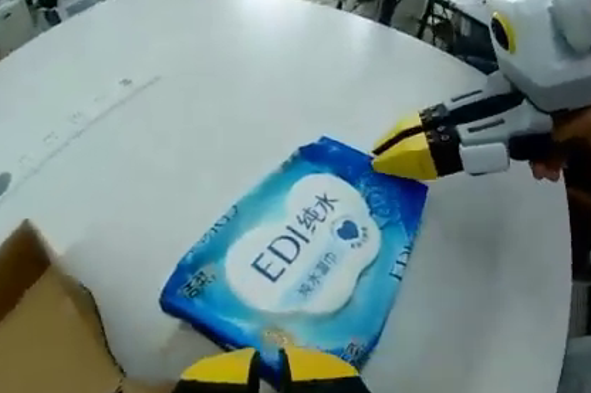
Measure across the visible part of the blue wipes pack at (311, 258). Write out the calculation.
Physical size ≈ 11.6 cm
Edges: (231, 208), (390, 308)
Size in the image = sqrt((390 - 231)^2 + (308 - 208)^2) = 188 px
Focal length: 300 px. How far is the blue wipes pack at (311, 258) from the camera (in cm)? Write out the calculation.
Depth = focal length * physical size / size in the image = 300 * 11.6 / 188 = 18.5 cm
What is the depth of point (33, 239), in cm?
16.7
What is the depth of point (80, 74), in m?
0.364
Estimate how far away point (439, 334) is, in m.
0.183
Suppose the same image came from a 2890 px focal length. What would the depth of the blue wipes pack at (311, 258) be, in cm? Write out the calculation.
Depth = focal length * physical size / size in the image = 2890 * 11.6 / 188 = 178.3 cm
